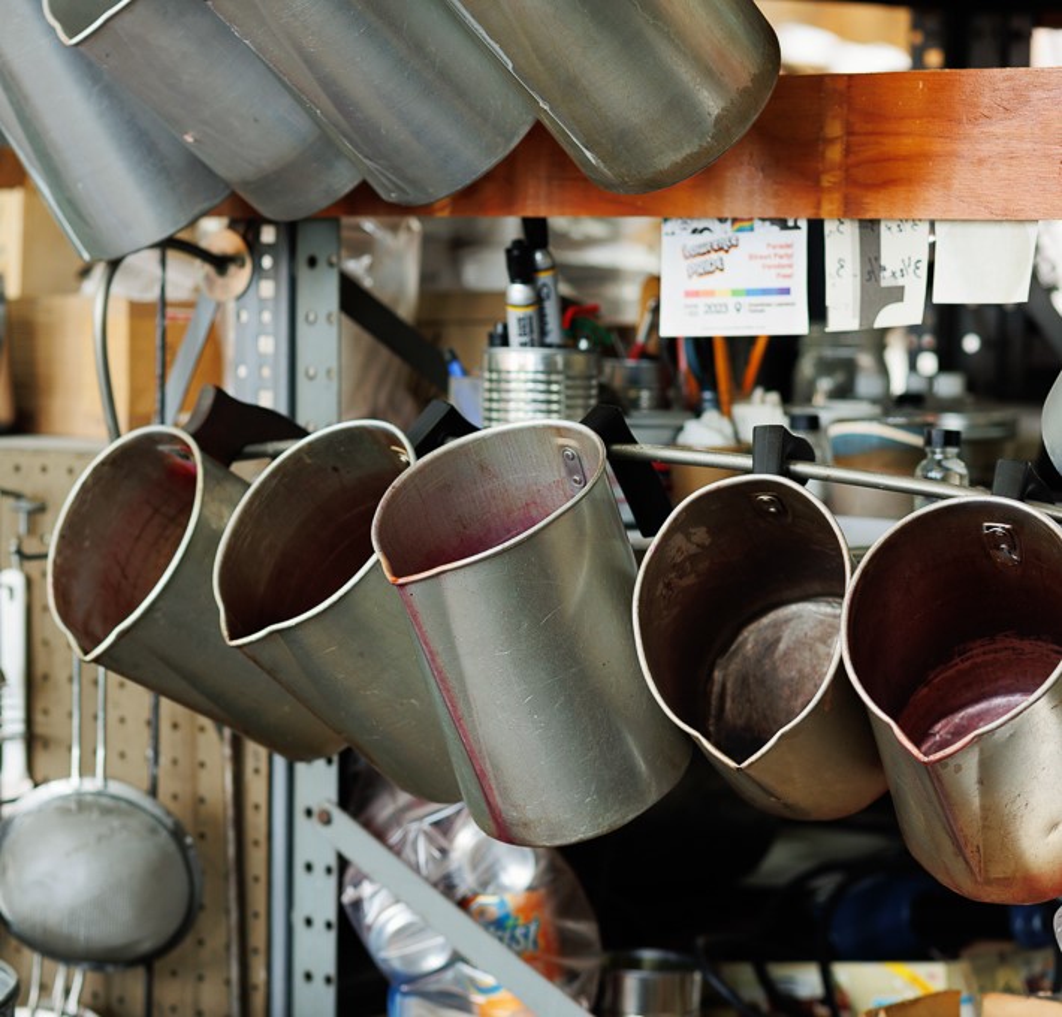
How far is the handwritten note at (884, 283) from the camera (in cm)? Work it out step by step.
Edge pixels: (876, 221), (876, 328)
Actual size ≈ 7.0 cm
Size in pixels = 328 - 221 = 107 px
Focal length ≈ 2860 px
Distance = focal length × actual size / size in pixels = 2860 × 7.0 / 107 = 187.1 cm
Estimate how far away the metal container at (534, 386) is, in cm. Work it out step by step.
Edge pixels: (482, 386), (598, 386)
Actual size ≈ 8.0 cm
Size in pixels = 598 - 482 = 116 px
Distance = focal length × actual size / size in pixels = 2860 × 8.0 / 116 = 197.2 cm
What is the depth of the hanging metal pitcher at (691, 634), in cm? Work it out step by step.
Edge pixels: (738, 475), (792, 819)
Actual size ≈ 21.6 cm
Size in pixels = √((792 - 738)² + (819 - 475)²) = 348 px
Distance = focal length × actual size / size in pixels = 2860 × 21.6 / 348 = 177.5 cm
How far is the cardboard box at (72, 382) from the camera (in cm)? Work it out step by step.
Edge pixels: (9, 364), (222, 364)
Actual size ≈ 18.4 cm
Size in pixels = 222 - 9 = 213 px
Distance = focal length × actual size / size in pixels = 2860 × 18.4 / 213 = 247.1 cm
